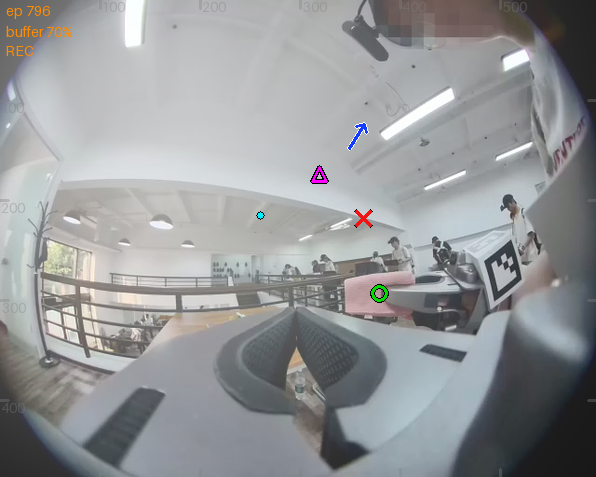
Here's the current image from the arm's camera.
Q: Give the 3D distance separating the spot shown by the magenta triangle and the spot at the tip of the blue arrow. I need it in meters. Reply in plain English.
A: Around 1.43m, point to point.
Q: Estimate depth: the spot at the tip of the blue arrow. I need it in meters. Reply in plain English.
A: Close to 2.14m.
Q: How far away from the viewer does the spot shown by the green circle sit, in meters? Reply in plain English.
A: 0.18m from the camera.
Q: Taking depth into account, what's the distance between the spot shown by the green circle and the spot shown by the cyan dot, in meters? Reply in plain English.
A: Roughly 5.81m.
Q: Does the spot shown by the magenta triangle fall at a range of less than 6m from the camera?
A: Yes.
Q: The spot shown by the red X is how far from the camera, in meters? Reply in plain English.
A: Its depth is about 2.86m.
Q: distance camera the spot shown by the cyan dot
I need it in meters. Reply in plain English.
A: The camera is 5.68m from the spot shown by the cyan dot.
